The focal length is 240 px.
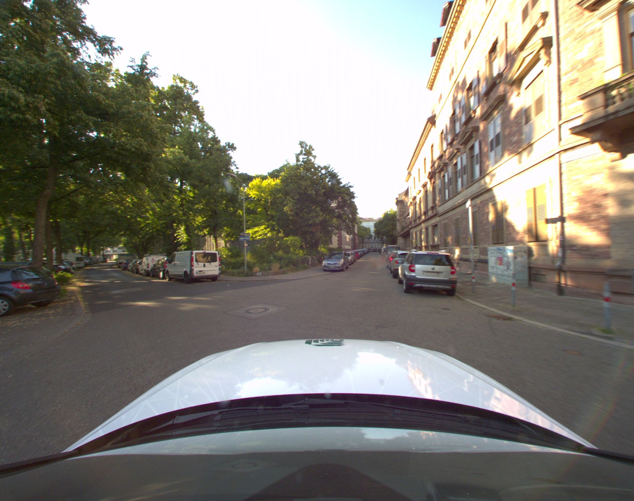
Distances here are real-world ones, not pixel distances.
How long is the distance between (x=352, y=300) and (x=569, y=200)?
748 centimetres

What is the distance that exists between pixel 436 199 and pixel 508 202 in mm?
12131

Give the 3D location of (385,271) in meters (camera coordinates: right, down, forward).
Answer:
(4.95, 1.70, 18.34)

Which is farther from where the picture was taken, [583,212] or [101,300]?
[101,300]

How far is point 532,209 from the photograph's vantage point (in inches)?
358

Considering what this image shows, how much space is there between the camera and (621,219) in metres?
6.36

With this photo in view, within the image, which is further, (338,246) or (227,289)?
(338,246)

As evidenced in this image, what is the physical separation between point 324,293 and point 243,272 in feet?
32.2

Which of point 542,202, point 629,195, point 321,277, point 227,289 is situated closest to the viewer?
point 629,195

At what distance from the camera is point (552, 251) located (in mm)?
8128

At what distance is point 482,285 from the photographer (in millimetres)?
10086

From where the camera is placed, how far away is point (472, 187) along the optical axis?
47.2 ft

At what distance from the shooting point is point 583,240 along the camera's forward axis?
713 centimetres

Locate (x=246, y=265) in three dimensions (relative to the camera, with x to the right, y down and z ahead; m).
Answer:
(-5.37, 1.18, 17.01)

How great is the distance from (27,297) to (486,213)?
19021 mm

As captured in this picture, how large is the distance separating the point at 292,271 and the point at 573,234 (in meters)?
15.3

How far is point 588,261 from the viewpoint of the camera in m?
7.05

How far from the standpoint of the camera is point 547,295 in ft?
25.5

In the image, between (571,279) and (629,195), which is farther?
(571,279)

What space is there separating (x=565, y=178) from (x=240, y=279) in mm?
15950

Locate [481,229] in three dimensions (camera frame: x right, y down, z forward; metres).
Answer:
(9.02, -1.07, 13.38)

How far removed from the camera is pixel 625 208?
248 inches

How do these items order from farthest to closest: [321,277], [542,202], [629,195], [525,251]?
1. [321,277]
2. [525,251]
3. [542,202]
4. [629,195]
